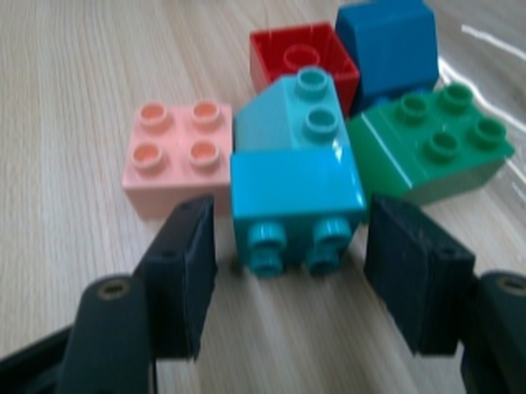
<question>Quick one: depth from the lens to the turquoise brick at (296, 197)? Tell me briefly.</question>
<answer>It's about 3.4 inches away.</answer>
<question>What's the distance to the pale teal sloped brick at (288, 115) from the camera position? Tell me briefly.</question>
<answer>It's about 4.0 inches away.</answer>
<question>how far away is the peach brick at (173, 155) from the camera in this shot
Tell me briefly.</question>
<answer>Around 4.2 inches.</answer>
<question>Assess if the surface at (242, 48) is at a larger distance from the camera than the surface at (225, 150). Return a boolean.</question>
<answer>true</answer>
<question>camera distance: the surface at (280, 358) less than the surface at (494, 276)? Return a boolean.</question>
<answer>false</answer>
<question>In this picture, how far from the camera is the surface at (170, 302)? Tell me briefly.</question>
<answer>2.6 inches from the camera.</answer>
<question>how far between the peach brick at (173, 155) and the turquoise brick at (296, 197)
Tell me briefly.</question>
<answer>That's roughly 1.7 inches.</answer>
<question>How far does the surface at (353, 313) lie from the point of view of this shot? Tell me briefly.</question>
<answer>The depth is 4.0 inches.</answer>
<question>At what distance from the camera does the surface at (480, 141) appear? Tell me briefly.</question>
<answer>Close to 4.2 inches.</answer>
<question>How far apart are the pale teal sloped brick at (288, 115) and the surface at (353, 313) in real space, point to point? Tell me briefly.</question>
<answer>2.3 inches</answer>
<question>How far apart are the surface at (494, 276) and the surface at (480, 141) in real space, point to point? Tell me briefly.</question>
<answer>The distance is about 2.3 inches.</answer>
